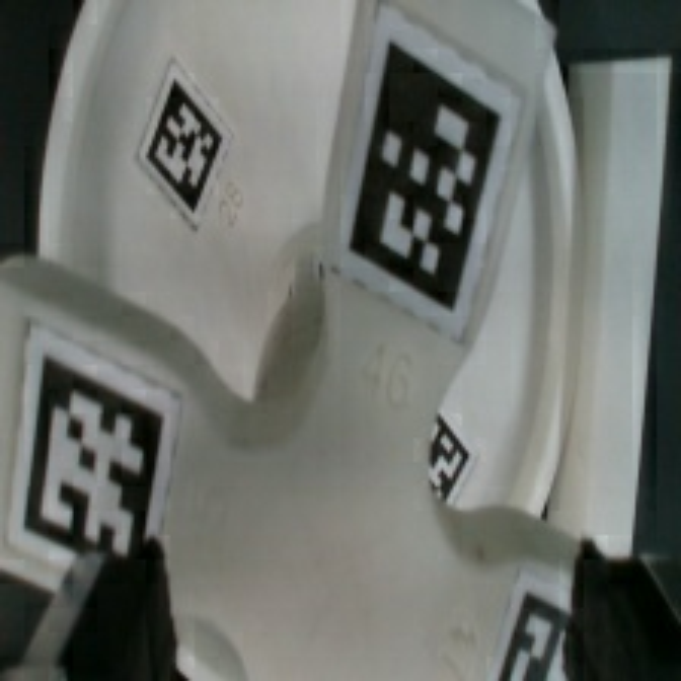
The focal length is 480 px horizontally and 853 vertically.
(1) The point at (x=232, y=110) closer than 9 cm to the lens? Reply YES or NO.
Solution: NO
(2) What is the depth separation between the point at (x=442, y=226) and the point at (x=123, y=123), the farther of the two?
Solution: Roughly 9.5 cm.
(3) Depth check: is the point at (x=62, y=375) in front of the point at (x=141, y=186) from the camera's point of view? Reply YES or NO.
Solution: YES
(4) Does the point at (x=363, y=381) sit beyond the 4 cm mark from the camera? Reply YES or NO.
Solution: YES
